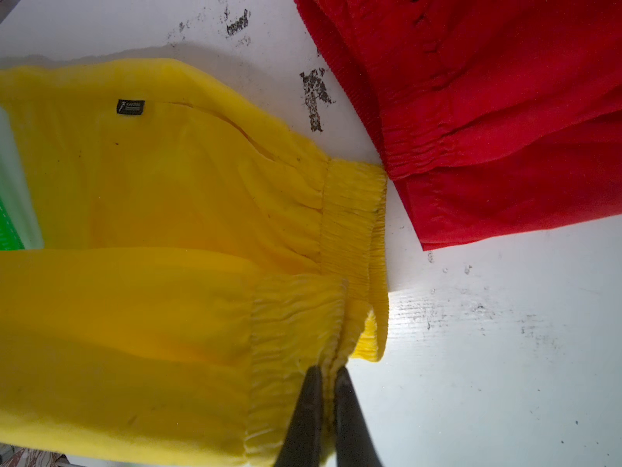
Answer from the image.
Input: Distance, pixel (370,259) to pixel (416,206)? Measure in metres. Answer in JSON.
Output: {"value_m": 0.057}
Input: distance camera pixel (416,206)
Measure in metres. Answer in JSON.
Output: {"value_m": 0.192}
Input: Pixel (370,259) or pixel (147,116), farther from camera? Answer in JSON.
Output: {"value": "pixel (147,116)"}
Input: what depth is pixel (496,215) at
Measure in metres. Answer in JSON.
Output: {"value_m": 0.172}
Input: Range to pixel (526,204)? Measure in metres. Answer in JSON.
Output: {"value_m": 0.164}
